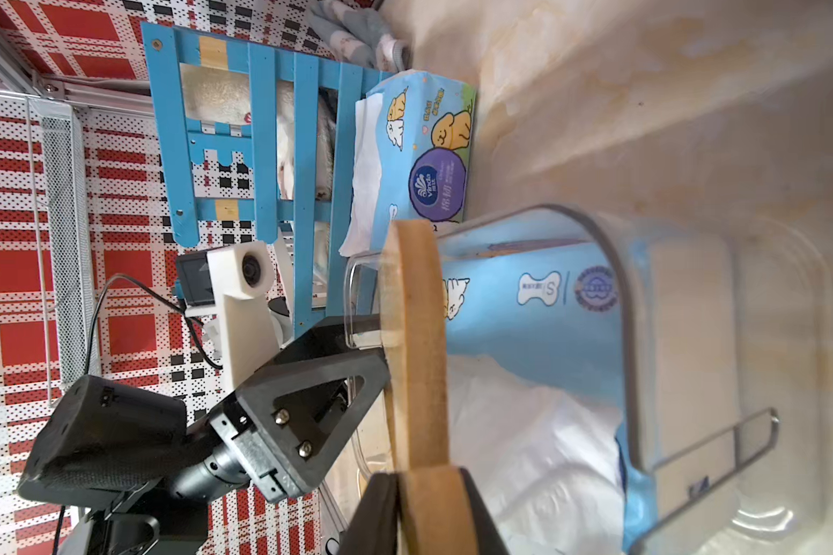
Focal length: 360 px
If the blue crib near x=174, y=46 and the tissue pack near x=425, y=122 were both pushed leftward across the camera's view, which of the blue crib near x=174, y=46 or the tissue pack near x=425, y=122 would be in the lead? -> the blue crib
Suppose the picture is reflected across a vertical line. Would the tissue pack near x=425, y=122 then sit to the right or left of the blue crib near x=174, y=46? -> left
